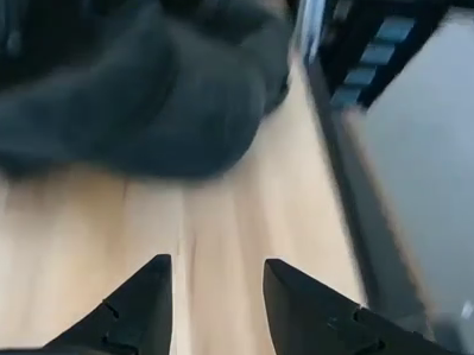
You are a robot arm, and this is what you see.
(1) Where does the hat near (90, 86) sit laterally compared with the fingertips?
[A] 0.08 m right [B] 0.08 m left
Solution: B
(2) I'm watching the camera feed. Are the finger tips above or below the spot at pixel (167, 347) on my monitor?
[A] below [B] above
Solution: B
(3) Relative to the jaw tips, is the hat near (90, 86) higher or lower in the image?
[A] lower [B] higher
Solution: B
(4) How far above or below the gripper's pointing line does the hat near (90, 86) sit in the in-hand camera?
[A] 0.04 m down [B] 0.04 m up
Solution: B
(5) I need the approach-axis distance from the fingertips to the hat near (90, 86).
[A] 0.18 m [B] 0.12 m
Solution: A
